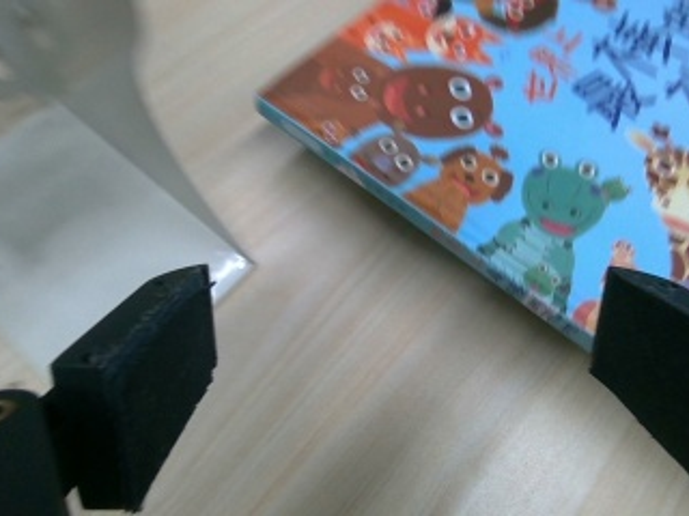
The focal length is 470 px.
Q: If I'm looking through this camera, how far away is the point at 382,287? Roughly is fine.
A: 0.19 m.
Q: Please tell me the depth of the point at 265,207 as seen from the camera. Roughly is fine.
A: 0.21 m.
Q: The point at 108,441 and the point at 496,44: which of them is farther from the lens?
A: The point at 496,44.
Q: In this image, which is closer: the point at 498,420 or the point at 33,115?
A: The point at 498,420.
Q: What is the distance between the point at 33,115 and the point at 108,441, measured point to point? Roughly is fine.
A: 0.23 m.
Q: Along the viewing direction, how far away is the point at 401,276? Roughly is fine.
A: 0.20 m.
